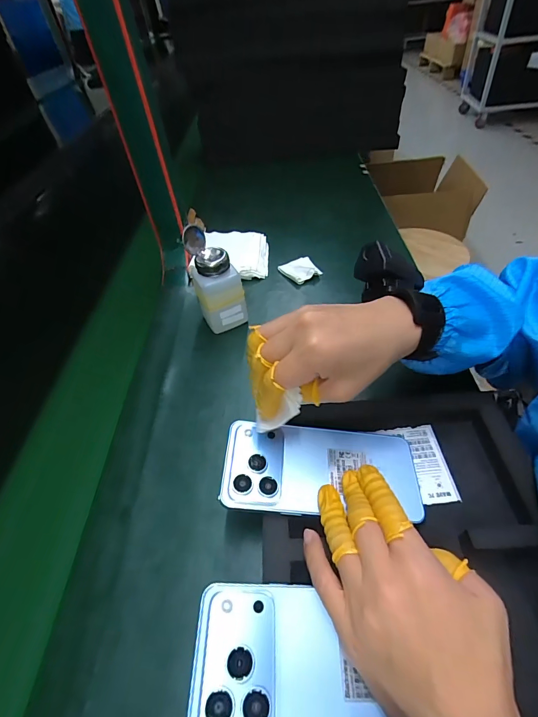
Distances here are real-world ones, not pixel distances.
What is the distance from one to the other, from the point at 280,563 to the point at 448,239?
1107 mm

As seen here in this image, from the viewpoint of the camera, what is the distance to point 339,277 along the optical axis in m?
0.532

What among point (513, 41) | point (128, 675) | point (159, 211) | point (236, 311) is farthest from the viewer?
point (513, 41)

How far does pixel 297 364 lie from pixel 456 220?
122.0 centimetres

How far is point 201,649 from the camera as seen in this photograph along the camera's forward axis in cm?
22.6

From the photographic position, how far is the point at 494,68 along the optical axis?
6.551 ft

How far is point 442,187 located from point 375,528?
1.263m

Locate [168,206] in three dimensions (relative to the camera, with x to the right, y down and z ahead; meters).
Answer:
(-0.140, -0.214, 0.502)

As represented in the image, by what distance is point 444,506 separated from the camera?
0.300m

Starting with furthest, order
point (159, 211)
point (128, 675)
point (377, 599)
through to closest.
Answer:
point (159, 211) > point (128, 675) > point (377, 599)

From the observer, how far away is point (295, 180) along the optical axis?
2.742 ft

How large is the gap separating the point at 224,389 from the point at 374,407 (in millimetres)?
166

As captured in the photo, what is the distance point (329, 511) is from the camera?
0.270 m

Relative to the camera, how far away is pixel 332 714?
212 millimetres

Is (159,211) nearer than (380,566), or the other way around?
(380,566)

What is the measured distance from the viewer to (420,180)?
134.8cm

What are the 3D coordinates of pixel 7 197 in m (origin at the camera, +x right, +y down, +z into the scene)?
(-1.048, -0.647, 1.447)

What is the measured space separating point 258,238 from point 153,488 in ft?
1.387

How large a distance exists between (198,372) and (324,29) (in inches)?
26.78

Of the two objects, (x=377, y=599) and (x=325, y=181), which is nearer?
(x=377, y=599)

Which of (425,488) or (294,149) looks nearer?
(425,488)

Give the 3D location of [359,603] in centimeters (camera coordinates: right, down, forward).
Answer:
(5.4, 14.5, 21.9)

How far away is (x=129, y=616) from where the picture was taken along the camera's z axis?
277 mm
